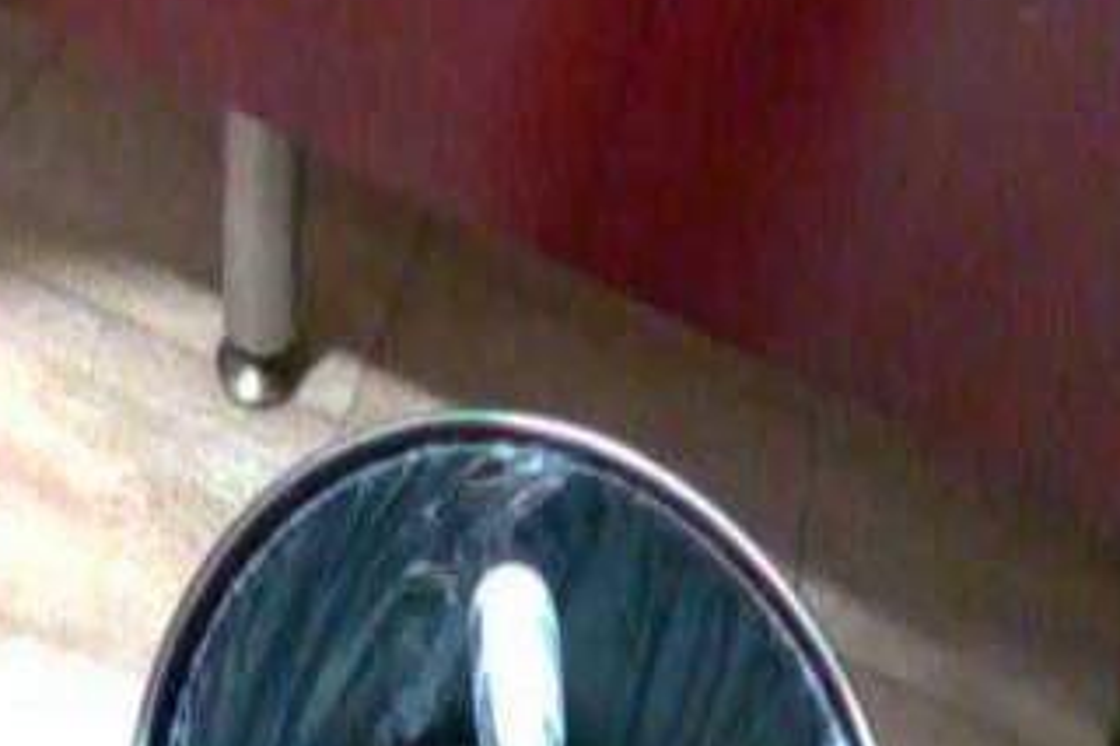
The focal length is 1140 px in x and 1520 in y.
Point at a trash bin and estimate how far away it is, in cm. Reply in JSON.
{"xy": [439, 502], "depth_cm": 38.3}
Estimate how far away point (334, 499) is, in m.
0.36
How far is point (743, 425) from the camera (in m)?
0.81
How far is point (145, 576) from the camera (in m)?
0.68
